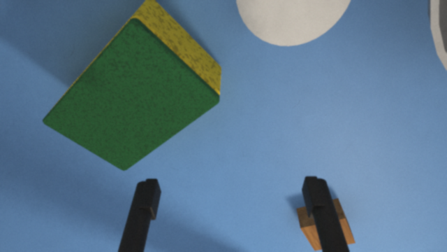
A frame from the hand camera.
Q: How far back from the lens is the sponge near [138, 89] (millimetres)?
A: 151 millimetres
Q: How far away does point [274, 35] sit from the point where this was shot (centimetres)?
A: 14.2 centimetres
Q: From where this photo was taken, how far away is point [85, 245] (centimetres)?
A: 35.7 centimetres
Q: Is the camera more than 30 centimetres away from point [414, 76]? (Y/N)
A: N
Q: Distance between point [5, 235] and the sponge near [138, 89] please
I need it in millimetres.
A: 341 millimetres
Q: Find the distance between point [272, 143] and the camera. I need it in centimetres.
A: 22.9 centimetres
